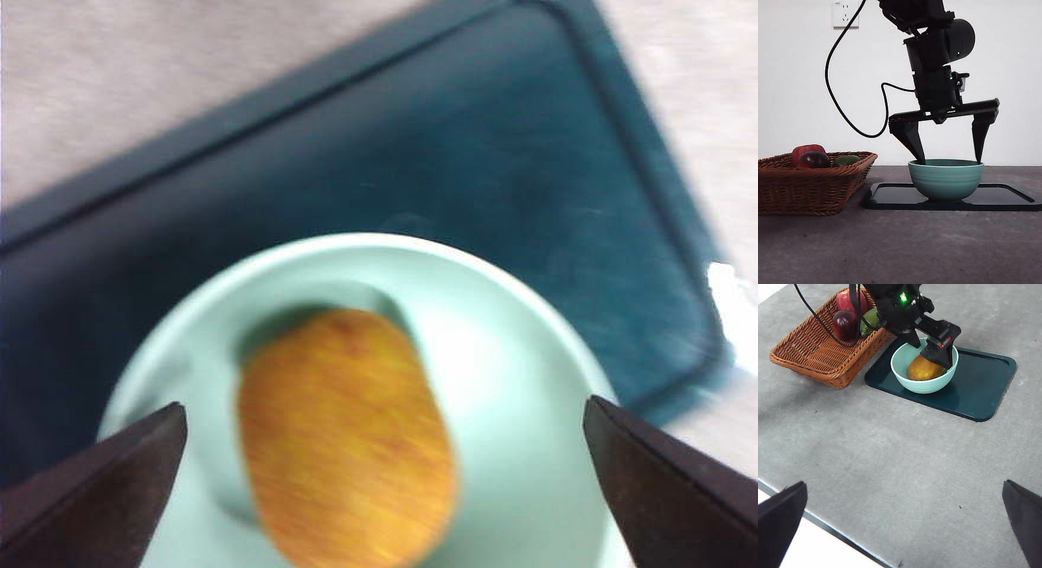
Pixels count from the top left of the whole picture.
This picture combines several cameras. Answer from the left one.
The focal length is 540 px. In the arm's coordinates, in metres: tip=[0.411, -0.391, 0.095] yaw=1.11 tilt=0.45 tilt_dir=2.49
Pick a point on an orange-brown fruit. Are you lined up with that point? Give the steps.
Orange-brown fruit: at (343, 438)
Where the gripper would land: (386, 404)
Error right in the picture ≈ -0.012 m
Error up in the picture ≈ -0.008 m
Picture right, in the arm's axes = (cos(yaw), sin(yaw)) = (cos(1.11), sin(1.11)) = (0.445, 0.896)
Picture up, in the arm's axes = (-sin(yaw), cos(yaw)) = (-0.896, 0.445)
Move = error right * picture right + error up * picture up = -0.012 * (0.445, 0.896) + (-0.008) * (-0.896, 0.445) = (0.002, -0.014) m
Target = tip + move = (0.411, -0.391) + (0.002, -0.014) = (0.413, -0.405) m
Distance to move = sqrt(0.002^2 + (-0.014)^2) = 0.014 m
Lined up (within 0.02 m)? 0.014 < 0.02, so yes
